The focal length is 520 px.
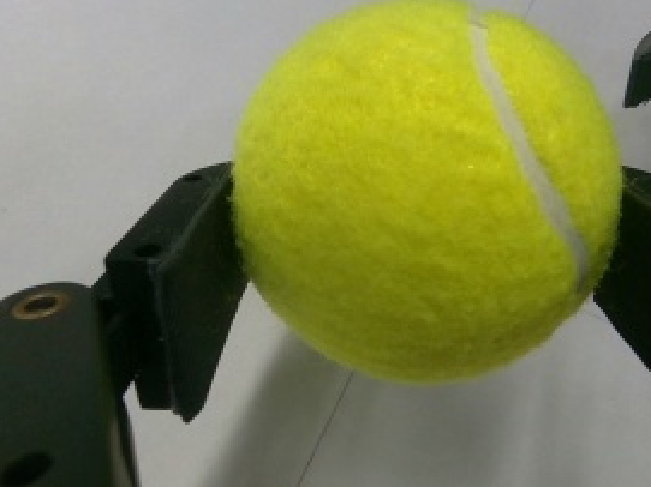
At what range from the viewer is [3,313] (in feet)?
0.236

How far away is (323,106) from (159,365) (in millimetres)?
45

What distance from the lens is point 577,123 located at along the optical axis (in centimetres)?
6.9

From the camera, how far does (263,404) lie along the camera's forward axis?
138 mm

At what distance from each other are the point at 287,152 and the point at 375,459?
0.300ft

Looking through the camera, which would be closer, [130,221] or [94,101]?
[130,221]

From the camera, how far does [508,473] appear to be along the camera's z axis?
0.135 meters

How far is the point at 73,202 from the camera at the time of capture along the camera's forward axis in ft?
0.534

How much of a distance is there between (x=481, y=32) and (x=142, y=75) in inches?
6.09

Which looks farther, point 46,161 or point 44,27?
point 44,27

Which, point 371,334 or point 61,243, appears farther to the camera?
point 61,243

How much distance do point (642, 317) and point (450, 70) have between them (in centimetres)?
5.5

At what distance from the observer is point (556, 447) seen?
13.9 centimetres

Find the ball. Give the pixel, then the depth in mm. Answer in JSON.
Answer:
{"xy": [426, 185], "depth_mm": 67}

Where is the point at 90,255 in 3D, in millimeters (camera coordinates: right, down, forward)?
(-66, 3, 154)

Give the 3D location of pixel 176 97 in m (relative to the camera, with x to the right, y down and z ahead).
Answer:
(-0.052, -0.052, 0.191)

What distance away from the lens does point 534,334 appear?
0.250 feet

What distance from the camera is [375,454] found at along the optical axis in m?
0.134
